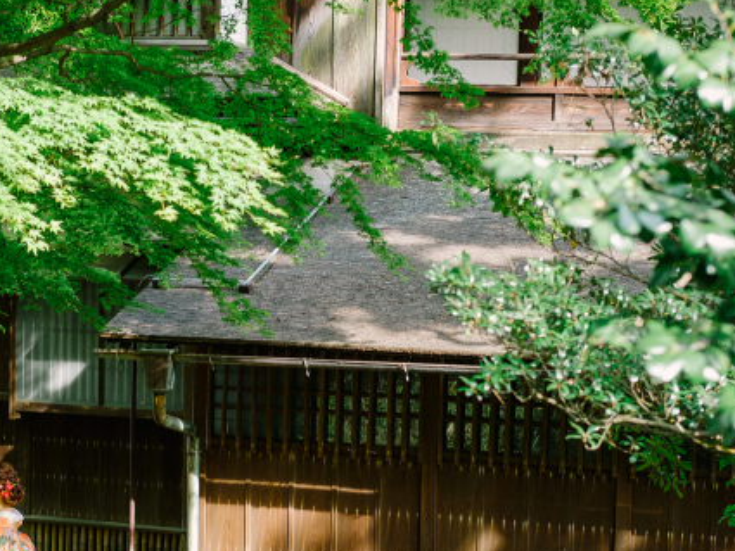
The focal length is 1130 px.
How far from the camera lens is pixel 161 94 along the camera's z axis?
8312 millimetres

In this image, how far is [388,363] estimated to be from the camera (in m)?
8.59

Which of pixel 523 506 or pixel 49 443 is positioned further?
pixel 49 443

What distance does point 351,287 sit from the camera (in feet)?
32.2

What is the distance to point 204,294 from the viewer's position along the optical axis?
9.95 metres

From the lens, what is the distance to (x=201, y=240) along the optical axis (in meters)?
7.94

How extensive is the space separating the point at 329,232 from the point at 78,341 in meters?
3.07

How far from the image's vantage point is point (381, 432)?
9.65 meters

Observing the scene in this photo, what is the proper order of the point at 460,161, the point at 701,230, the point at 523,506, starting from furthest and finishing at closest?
the point at 523,506 → the point at 460,161 → the point at 701,230

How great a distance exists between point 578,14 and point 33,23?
4.24 metres

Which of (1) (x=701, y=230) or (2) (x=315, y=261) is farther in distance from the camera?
(2) (x=315, y=261)

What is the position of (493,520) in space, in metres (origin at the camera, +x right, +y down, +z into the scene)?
(1.04, 2.04, 9.41)

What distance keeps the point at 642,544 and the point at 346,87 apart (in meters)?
6.11

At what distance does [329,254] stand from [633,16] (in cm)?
453

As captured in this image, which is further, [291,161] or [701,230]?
[291,161]

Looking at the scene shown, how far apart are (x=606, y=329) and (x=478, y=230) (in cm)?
786

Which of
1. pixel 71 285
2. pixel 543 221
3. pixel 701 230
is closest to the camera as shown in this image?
pixel 701 230

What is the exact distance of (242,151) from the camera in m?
6.80

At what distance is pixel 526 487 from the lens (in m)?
9.40

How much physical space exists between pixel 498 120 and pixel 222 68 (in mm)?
5153

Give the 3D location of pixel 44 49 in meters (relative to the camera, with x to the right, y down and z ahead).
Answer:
(-2.32, -1.63, 8.01)

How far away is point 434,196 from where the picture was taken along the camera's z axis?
11.7m

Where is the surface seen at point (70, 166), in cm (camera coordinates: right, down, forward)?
(-180, -66, 673)
